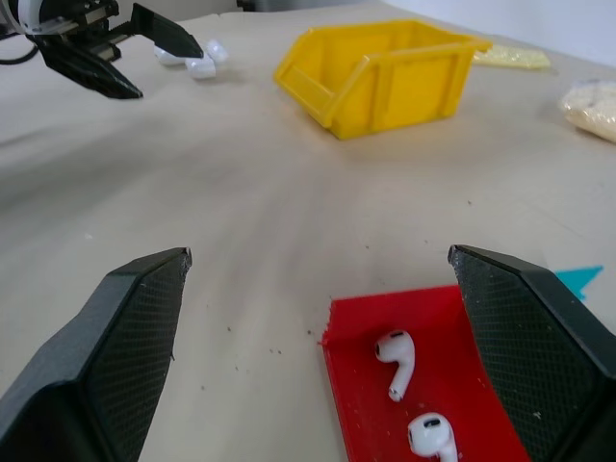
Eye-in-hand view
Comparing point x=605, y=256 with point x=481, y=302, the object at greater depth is point x=605, y=256.
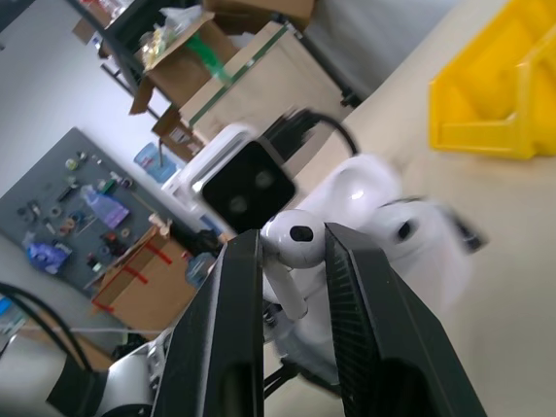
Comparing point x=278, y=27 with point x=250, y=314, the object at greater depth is point x=278, y=27.
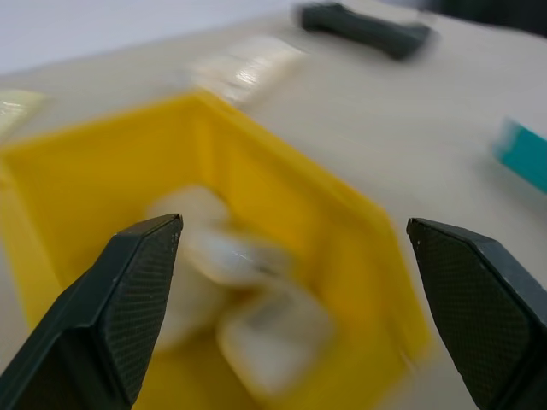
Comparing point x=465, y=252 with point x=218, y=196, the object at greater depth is point x=218, y=196.
